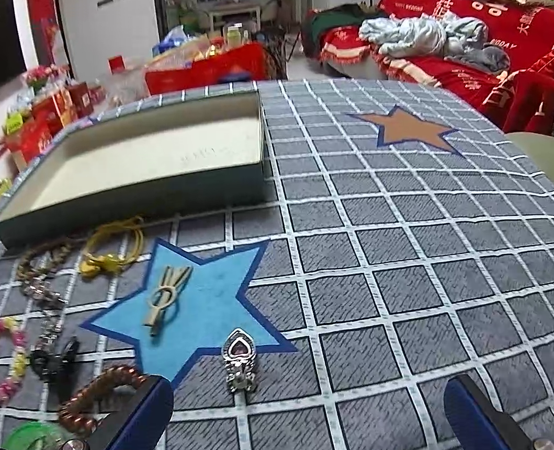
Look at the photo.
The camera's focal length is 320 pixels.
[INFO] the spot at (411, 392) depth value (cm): 13.2
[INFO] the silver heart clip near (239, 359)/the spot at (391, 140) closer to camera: silver heart clip near (239, 359)
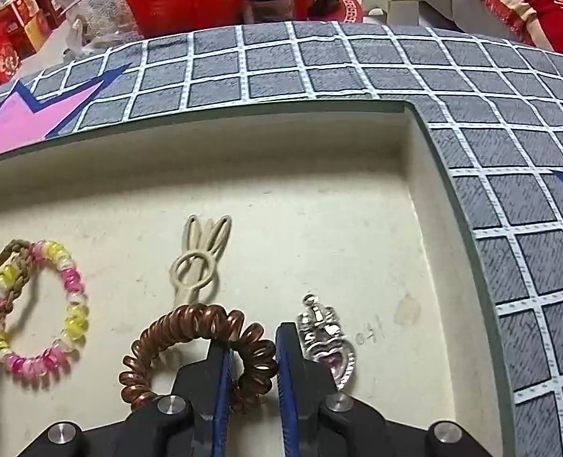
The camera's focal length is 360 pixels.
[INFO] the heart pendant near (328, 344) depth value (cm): 12.6
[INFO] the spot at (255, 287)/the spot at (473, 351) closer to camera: spot at (473, 351)
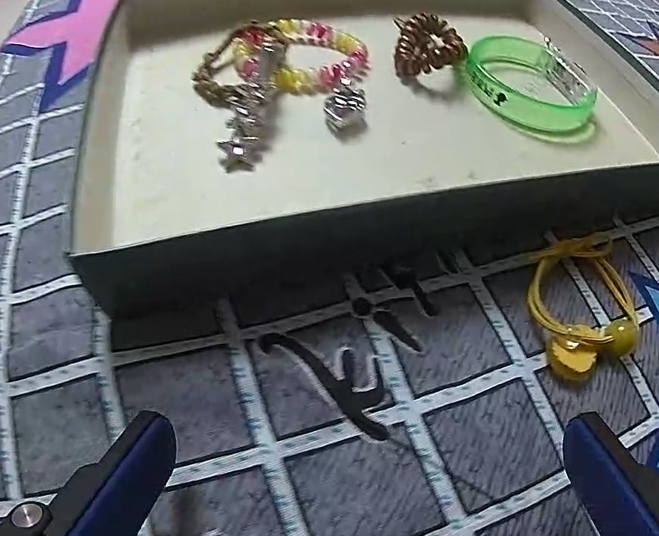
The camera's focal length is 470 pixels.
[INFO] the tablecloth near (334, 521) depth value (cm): 11.5
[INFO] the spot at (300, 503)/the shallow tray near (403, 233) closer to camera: spot at (300, 503)
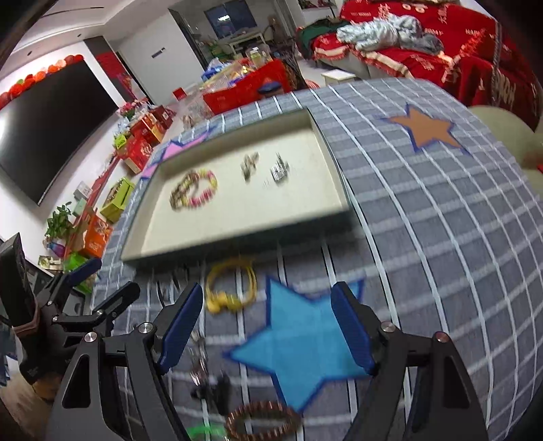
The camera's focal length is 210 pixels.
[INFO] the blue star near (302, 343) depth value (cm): 14.8
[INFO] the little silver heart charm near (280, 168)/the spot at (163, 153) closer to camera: little silver heart charm near (280, 168)
